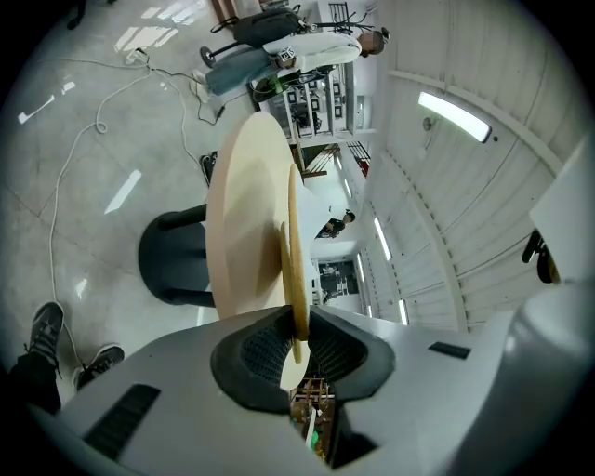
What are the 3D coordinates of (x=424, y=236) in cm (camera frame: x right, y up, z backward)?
(241.6, 2.1, -218.5)

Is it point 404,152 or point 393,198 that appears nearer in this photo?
point 404,152

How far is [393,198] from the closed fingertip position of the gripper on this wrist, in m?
4.022

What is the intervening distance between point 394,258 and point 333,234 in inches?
85.84

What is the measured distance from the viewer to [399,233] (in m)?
3.115

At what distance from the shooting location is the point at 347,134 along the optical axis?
2756 mm

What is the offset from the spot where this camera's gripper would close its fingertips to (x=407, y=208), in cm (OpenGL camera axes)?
(239.8, 69.5, -252.3)

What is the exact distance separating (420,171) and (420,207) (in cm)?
68.6

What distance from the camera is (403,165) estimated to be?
2.436 m

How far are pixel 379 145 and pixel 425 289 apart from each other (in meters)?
3.528

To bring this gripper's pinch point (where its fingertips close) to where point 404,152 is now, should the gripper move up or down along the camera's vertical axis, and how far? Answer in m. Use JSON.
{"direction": "up", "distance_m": 1.841}

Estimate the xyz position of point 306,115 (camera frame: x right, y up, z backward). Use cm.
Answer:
(16.1, 253.8, -239.1)

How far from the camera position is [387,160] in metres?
2.828

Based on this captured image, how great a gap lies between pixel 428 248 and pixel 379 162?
2.646 metres

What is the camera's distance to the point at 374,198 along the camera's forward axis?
14.240 ft

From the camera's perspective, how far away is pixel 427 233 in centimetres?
188.1

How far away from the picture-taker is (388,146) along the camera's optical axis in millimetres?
2834

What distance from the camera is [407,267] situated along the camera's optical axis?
282.6cm

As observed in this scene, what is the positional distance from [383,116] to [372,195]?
2.555 metres

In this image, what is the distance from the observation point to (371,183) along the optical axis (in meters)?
4.050

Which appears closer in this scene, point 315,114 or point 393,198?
point 315,114

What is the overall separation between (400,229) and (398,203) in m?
0.641

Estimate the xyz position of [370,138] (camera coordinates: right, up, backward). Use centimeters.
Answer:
(175.9, 244.6, -281.4)
